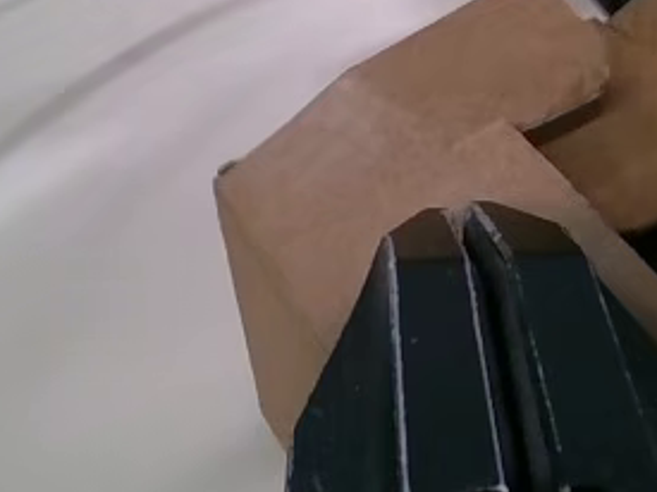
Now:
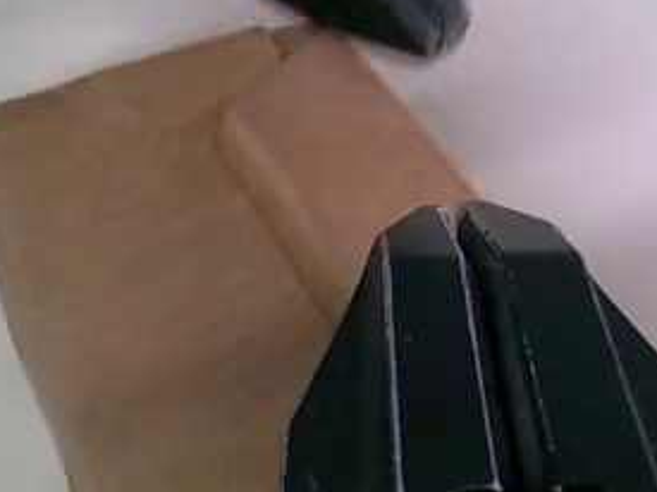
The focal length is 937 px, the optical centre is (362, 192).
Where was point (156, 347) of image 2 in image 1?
hidden
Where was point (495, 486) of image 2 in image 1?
on the gripper
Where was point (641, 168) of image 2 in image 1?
out of view
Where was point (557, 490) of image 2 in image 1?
on the gripper
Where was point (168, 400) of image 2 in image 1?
out of view
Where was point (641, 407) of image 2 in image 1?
on the gripper
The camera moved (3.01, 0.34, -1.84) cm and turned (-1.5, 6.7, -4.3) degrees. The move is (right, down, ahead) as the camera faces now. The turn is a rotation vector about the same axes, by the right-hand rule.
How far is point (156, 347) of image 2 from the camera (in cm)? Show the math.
Same point in image 1: hidden, so can't triangulate
Estimated depth ≈ 11.7 cm
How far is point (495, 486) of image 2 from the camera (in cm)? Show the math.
Same point in image 1: it moves with the camera, so can't triangulate
Estimated depth ≈ 6.0 cm
